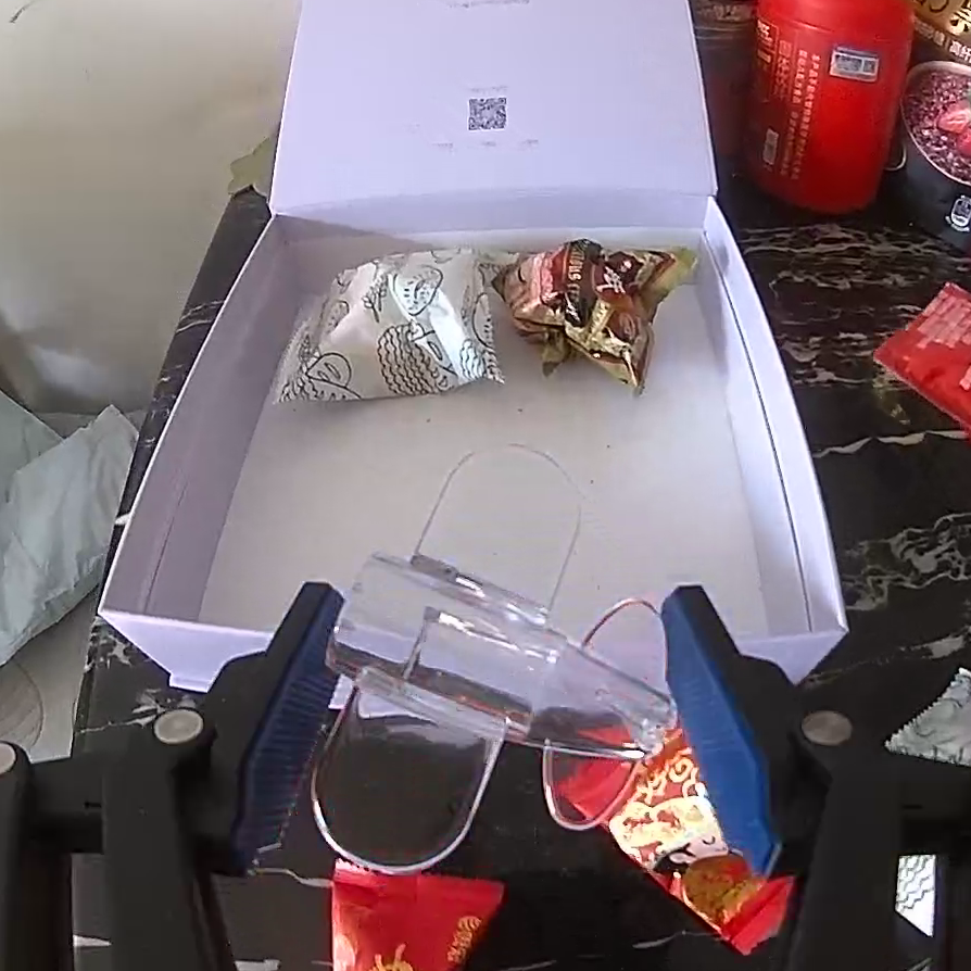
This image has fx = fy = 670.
**To nest the white patterned packet seen at <396, 341> onto the brown-gold wrapped sweet, which horizontal direction must the white patterned packet seen at <396, 341> move as the camera sees it: right or left?**
right

**Listing them left to right as the camera sees them, which should I name first, the brown-gold wrapped sweet or the white patterned packet seen at <396, 341>?**
the white patterned packet

**Of the two upright gridlines in a rule-of-thirds overlay, which one, left or right, is closer to the open lilac box seen at <787, 482>?**
right

